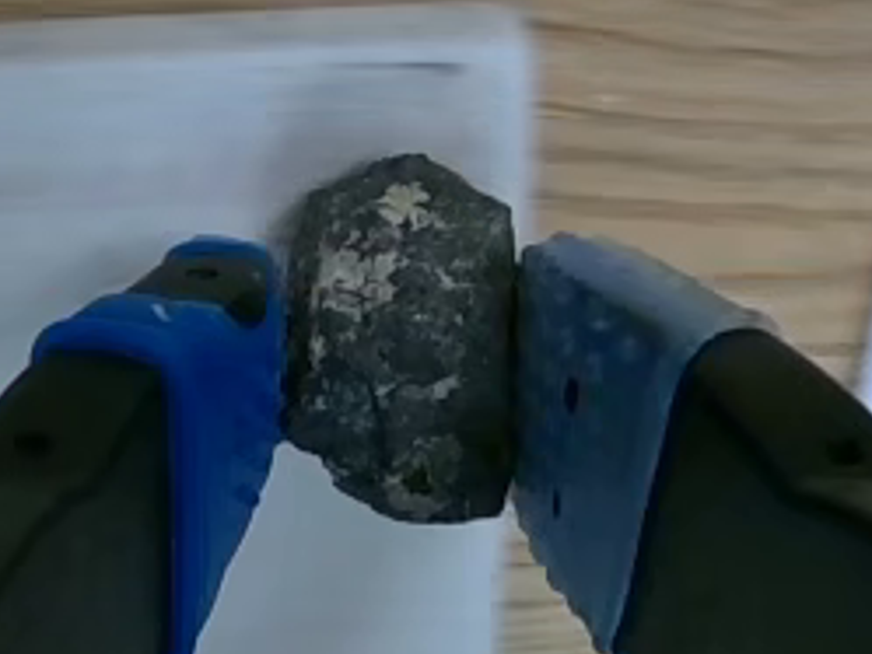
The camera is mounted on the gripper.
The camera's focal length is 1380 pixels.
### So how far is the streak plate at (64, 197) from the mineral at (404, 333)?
0.034 metres

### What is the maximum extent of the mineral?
0.035 metres

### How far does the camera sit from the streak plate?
0.117 metres

